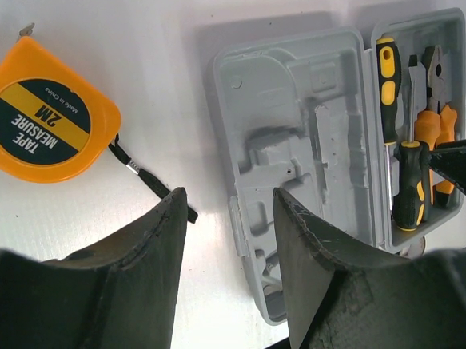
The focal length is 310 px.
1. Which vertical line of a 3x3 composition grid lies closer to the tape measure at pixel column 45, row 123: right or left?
Left
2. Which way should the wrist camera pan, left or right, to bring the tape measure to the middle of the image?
Left
